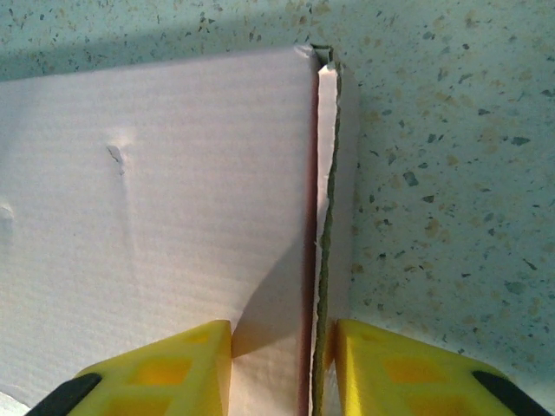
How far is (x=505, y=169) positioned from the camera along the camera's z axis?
90 millimetres

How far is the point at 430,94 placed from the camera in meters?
0.10

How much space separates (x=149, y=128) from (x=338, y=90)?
5.8cm

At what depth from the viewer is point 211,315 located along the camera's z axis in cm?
10.1

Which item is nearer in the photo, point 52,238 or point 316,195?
point 316,195

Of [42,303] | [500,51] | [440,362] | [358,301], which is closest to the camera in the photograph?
[440,362]

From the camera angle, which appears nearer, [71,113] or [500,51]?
[500,51]

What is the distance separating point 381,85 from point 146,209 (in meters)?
0.08

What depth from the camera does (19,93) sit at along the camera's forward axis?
130mm

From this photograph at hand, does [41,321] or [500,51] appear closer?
[500,51]

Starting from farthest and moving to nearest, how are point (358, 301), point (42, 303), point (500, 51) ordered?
point (42, 303)
point (358, 301)
point (500, 51)

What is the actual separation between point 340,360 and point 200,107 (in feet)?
0.25

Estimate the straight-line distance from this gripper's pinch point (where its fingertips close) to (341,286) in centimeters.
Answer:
2.3

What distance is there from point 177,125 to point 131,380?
0.07 metres

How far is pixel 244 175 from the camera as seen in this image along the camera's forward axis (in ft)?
0.30

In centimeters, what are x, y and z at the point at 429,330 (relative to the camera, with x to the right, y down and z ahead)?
(4.6, 3.6, 10.2)

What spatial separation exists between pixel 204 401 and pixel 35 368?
12.6 centimetres

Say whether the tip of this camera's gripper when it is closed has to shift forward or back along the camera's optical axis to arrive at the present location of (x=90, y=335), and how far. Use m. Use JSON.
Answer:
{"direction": "forward", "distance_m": 0.033}

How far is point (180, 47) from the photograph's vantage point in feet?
0.43

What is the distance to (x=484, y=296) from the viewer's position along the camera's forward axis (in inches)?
3.73

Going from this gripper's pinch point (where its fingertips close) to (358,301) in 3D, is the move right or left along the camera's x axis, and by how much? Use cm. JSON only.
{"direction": "right", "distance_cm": 2.5}

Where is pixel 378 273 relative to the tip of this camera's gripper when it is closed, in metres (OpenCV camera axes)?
(0.030, -0.015, 0.014)

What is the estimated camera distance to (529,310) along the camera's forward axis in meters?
0.09

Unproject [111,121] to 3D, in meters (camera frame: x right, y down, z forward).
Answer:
(-0.055, -0.029, 0.110)

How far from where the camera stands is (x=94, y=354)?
0.13 m

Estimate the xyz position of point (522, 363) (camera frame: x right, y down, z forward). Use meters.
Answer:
(0.067, 0.042, 0.092)

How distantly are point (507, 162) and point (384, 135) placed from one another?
0.03m
